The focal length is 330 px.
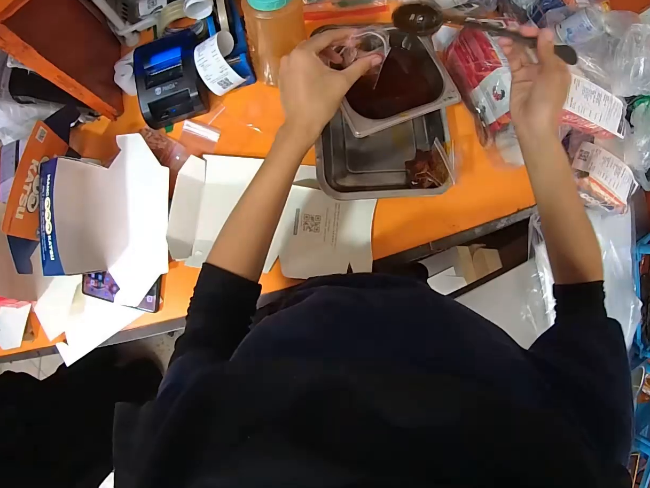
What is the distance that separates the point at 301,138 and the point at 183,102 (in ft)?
0.91

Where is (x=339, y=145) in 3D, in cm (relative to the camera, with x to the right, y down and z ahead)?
(2.4, -16.0, 51.7)

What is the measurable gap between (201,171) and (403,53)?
1.229ft

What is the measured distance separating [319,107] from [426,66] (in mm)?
243

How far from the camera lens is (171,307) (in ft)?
1.63

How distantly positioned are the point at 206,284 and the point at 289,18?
1.089 ft

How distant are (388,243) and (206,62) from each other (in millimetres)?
404

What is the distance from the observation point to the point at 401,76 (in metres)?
0.46

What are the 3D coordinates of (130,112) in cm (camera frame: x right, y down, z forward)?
(-37.0, -24.0, 50.3)

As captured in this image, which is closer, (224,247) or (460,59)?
(224,247)

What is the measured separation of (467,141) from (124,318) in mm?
674

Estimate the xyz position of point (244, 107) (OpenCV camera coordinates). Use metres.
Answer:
(-0.141, -0.233, 0.518)

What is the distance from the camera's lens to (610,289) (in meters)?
0.48

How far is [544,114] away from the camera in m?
0.26

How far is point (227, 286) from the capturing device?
0.34 meters

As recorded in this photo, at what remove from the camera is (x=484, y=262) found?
0.99 m

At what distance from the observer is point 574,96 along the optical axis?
0.32m

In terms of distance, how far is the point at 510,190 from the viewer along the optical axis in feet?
1.74

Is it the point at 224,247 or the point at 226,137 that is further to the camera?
the point at 226,137

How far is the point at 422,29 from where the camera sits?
0.31m

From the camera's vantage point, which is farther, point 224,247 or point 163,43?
point 163,43
